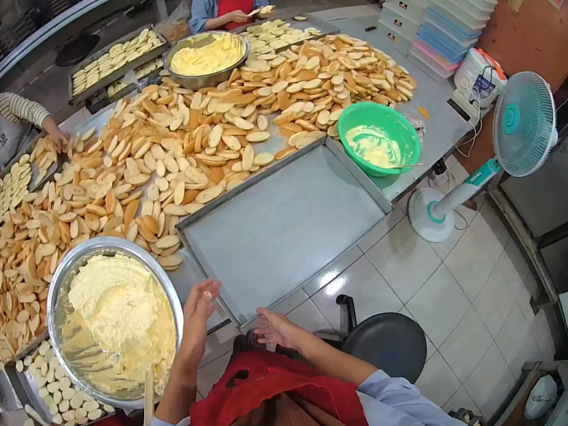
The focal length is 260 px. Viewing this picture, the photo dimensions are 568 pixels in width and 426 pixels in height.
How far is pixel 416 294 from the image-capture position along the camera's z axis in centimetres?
133.3

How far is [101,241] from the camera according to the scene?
1.972 ft

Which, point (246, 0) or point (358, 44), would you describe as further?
point (246, 0)

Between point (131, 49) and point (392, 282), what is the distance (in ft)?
6.685

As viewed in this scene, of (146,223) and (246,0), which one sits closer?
(146,223)

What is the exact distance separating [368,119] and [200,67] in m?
0.718

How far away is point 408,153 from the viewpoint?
86.8 cm

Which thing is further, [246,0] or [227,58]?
[246,0]

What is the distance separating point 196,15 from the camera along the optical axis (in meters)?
1.049

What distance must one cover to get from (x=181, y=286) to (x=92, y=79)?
48.97 inches

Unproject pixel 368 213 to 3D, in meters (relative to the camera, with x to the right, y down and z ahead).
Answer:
(0.288, 0.005, 0.846)

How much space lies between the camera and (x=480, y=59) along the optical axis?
92.3cm

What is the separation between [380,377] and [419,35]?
1.547m

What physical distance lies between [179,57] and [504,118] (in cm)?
140.7

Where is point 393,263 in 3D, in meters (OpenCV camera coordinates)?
(0.650, 0.310, 1.412)

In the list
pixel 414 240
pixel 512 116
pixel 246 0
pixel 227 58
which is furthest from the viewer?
pixel 414 240

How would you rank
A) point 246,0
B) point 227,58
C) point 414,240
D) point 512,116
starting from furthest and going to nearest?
1. point 414,240
2. point 246,0
3. point 227,58
4. point 512,116

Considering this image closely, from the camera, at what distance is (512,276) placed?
1.356m

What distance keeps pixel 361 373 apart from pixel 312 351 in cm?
10.7

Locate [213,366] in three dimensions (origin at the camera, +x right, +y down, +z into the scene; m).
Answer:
(-0.359, 0.810, 1.137)

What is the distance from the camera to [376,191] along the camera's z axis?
0.854 meters

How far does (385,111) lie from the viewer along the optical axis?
88.4cm

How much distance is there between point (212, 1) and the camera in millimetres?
1000
